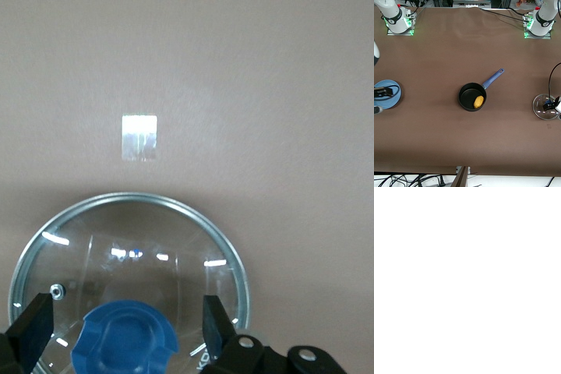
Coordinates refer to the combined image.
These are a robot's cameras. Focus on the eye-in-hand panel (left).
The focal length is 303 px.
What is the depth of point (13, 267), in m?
0.216
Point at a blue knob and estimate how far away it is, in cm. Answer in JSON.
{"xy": [125, 340], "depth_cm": 17.0}
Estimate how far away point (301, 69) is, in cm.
20.8
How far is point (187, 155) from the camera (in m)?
0.211
